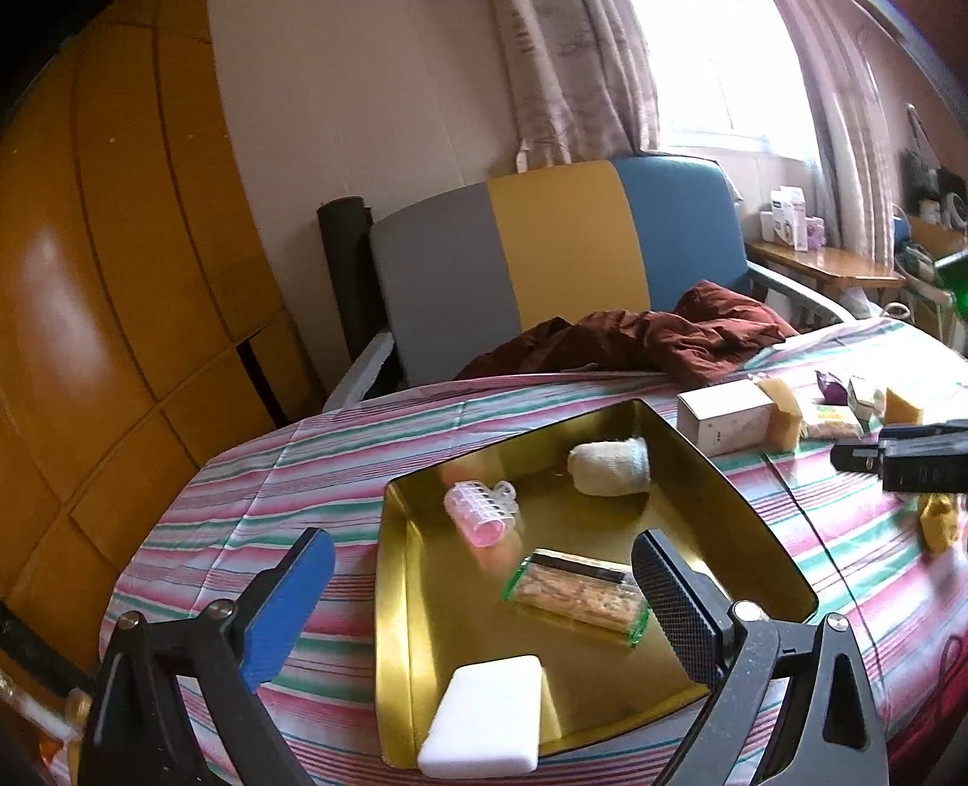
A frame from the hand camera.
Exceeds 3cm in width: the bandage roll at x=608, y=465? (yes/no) yes
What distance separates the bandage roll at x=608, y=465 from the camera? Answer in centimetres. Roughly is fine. approximately 31cm
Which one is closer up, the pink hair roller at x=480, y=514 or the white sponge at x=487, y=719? the white sponge
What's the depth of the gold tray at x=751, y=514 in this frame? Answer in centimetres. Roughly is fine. approximately 21cm
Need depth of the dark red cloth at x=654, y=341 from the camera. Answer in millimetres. approximately 451mm
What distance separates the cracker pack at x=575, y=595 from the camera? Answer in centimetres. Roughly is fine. approximately 24cm
